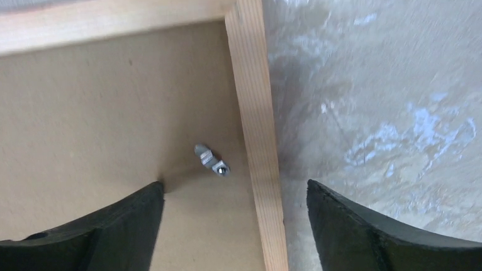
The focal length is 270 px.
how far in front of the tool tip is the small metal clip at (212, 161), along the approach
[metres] 0.012
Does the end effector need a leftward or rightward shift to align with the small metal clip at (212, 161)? left
